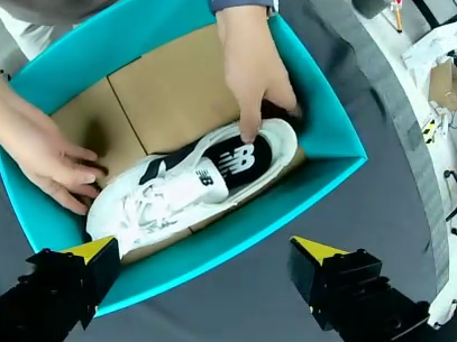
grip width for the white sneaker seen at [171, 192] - 8.5 cm
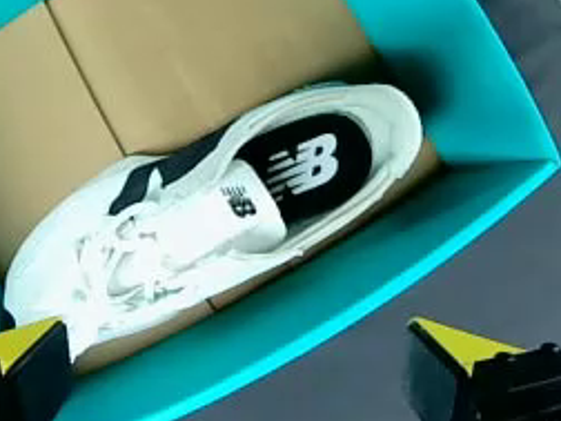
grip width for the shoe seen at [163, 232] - 8.2 cm
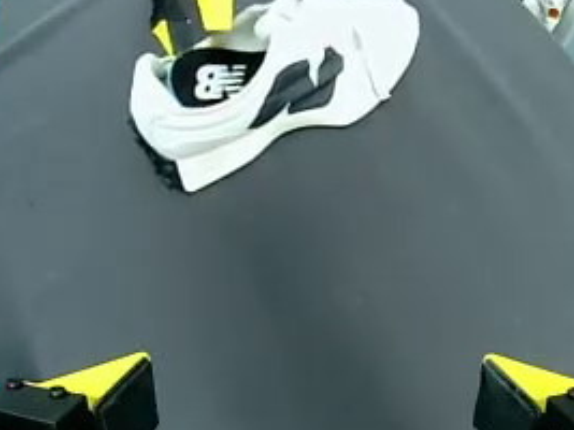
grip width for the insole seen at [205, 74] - 6.3 cm
